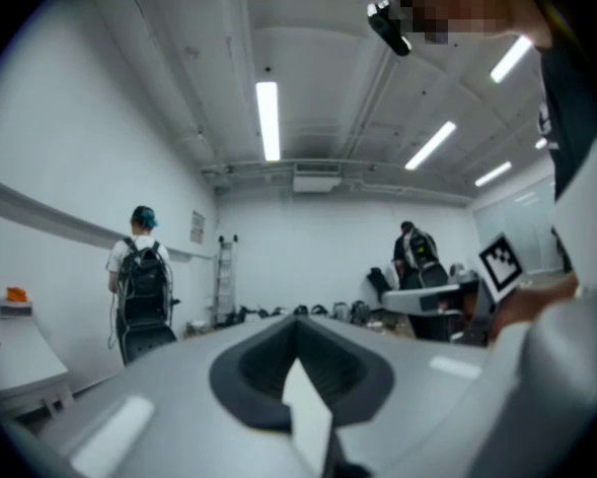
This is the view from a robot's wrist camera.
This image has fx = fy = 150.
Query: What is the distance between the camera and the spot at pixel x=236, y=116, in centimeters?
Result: 180.0
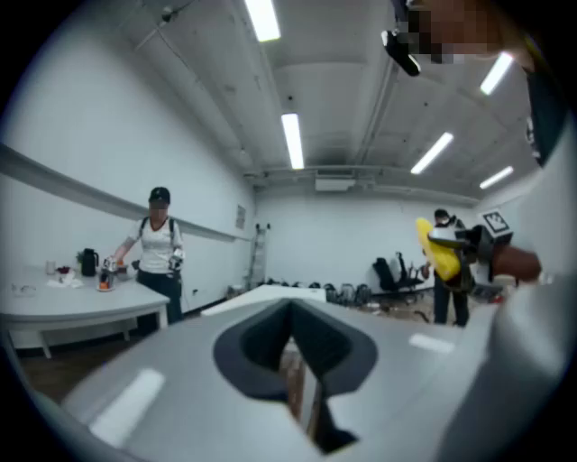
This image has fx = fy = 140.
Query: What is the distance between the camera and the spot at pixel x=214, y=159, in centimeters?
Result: 211.0
